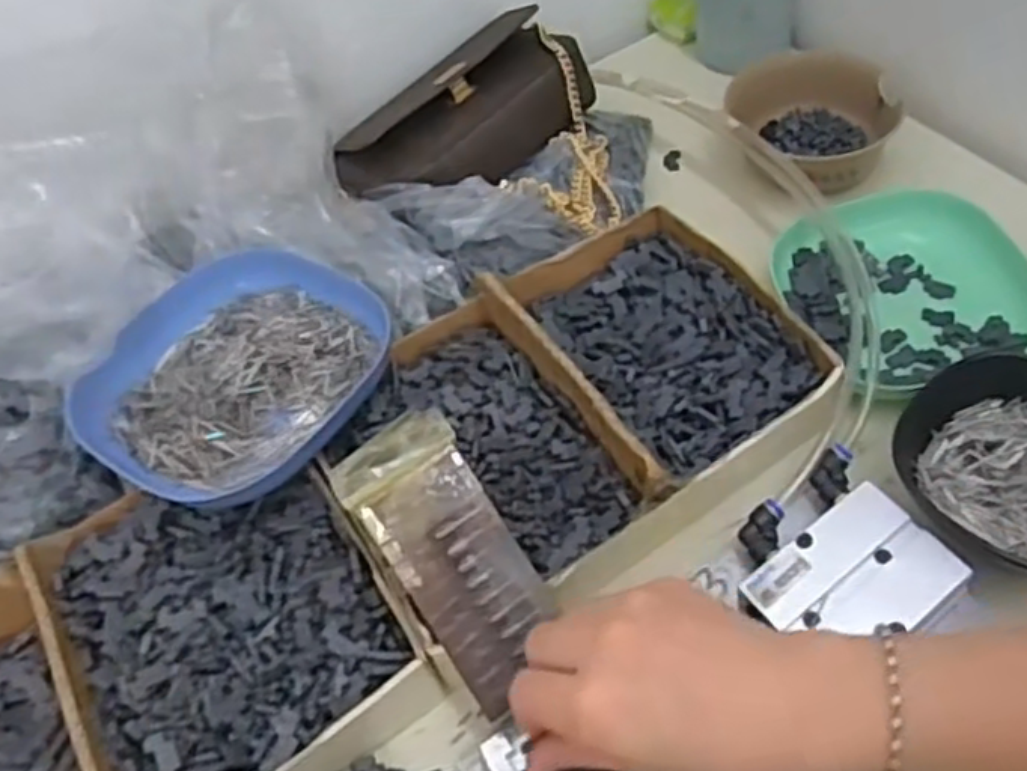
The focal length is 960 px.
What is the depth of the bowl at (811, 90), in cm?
63.5
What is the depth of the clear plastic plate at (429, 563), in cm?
41.1
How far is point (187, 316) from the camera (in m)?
0.482
